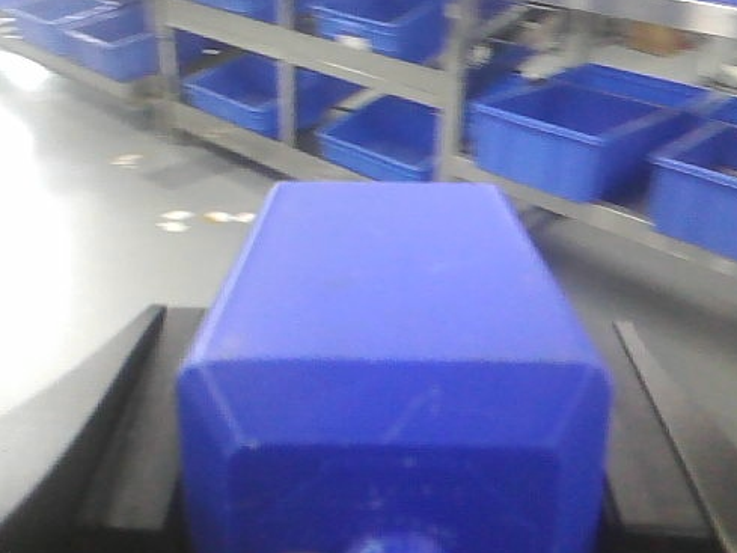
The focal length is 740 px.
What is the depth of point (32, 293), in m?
2.11
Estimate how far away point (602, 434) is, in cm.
7.7
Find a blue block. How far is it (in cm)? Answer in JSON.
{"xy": [392, 386], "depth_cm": 7.5}
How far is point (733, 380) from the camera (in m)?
1.82
